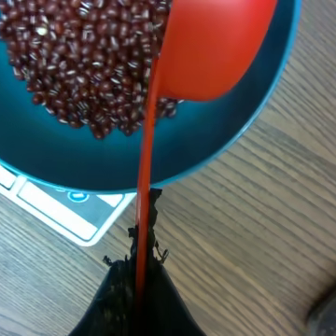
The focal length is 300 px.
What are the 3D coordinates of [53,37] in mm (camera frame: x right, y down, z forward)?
(-64, -73, 163)

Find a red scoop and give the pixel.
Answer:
(214,47)

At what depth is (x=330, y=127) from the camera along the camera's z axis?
247 mm

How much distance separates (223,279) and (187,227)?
0.059 meters

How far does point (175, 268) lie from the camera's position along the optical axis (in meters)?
0.265

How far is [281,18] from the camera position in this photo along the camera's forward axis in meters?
0.132

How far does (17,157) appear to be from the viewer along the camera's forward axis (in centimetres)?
14.3

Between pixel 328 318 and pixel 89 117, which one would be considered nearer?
pixel 89 117

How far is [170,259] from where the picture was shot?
26.3 centimetres

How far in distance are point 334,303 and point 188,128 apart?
20.3 cm

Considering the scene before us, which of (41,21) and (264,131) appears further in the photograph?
(264,131)

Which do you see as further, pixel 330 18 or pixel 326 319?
pixel 326 319

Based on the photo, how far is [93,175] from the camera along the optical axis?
6.05 inches

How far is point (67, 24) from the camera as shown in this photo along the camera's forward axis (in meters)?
0.163

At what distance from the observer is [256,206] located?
0.258 m

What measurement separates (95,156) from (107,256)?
117 millimetres

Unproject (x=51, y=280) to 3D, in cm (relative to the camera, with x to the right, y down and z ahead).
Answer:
(-10.3, 10.0, 26.1)
